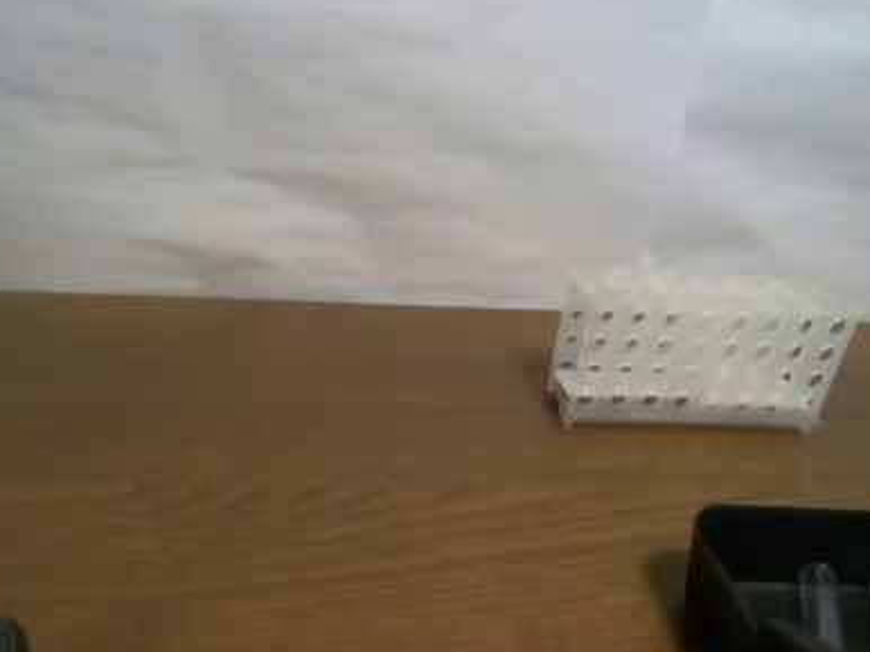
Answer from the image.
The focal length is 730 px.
Q: How far from the camera would you say the white rack at (684,348) is? In meters, please. Digits only.
A: 0.473
Q: How long is the white rack at (684,348) from one end to the other? In meters, please. Digits only.
A: 0.187
Q: What width must the gripper clear to close on the white rack at (684,348)? In meters, please. Digits only.
A: 0.097
